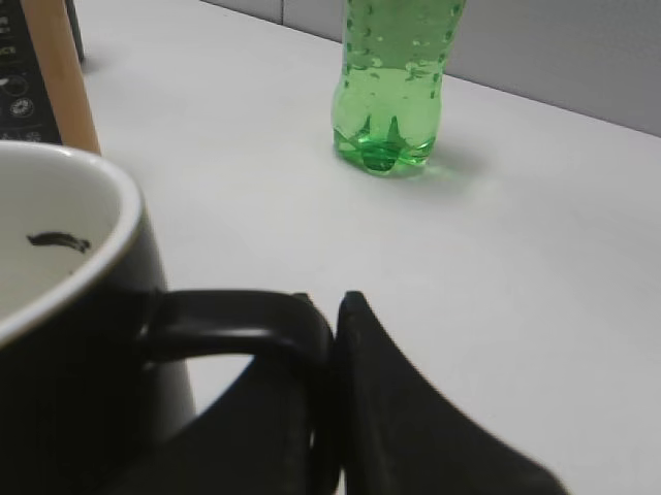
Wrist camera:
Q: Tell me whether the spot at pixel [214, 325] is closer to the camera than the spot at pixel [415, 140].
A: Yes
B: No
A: A
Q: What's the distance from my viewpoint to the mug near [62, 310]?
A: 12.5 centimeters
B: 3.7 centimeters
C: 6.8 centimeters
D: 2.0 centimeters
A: C
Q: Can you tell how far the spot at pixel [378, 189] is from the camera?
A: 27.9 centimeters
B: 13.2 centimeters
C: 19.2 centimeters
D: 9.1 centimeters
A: A
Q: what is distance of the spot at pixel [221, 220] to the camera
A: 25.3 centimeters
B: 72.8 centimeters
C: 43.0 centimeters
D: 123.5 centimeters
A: A
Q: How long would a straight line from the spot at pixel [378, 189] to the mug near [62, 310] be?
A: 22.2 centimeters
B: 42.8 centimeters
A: A
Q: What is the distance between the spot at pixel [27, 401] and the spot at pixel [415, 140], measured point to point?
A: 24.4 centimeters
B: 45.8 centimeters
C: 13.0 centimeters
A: A
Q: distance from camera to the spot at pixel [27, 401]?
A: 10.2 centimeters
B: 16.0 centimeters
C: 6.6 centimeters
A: C
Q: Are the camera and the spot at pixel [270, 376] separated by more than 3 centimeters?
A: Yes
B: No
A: A
